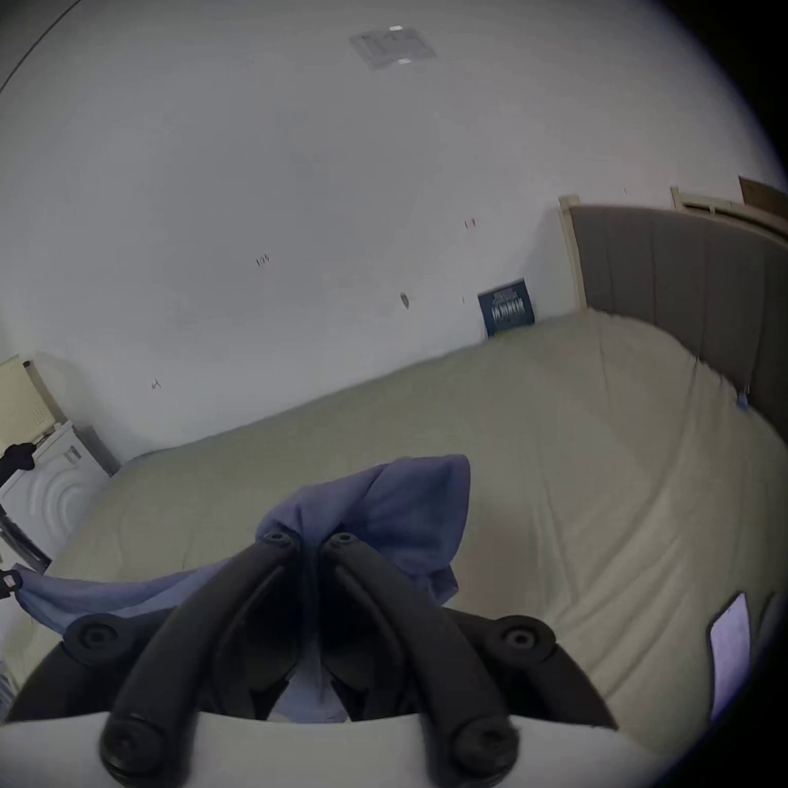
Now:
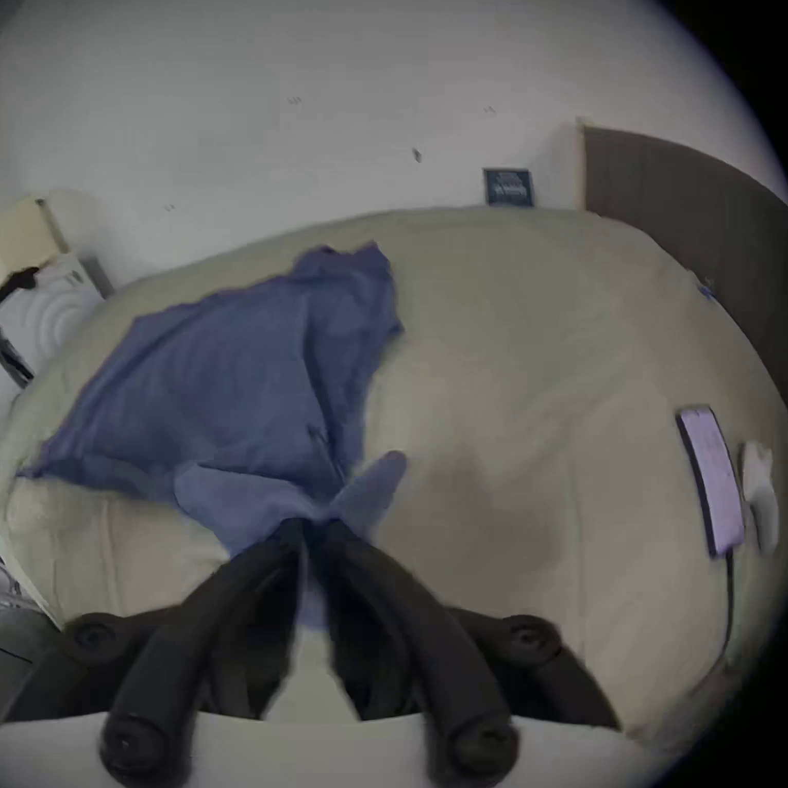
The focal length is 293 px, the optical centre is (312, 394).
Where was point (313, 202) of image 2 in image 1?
[304, 374]
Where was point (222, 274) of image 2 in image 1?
[222, 491]
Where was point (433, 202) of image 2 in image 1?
[431, 349]
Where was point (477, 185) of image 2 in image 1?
[474, 317]
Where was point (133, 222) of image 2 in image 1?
[122, 398]
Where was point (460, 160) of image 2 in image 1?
[451, 293]
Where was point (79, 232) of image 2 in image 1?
[71, 400]
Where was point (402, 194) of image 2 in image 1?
[397, 348]
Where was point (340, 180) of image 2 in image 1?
[329, 346]
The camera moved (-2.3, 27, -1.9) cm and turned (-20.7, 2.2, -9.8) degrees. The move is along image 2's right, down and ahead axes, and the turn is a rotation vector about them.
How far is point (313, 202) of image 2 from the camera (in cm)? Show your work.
Same point in image 1: (304, 374)
Lens distortion: too large to triangulate
Depth ~ 89.0 cm
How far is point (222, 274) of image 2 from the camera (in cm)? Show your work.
Same point in image 1: (222, 491)
Lens distortion: too large to triangulate
Depth ~ 73.3 cm
